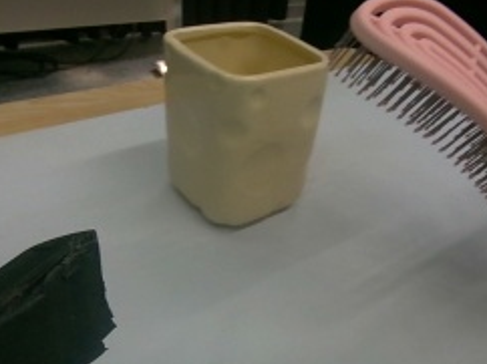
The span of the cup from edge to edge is 9.7 centimeters.
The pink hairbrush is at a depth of 17.0 centimeters.
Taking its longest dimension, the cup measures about 13.8 centimeters.
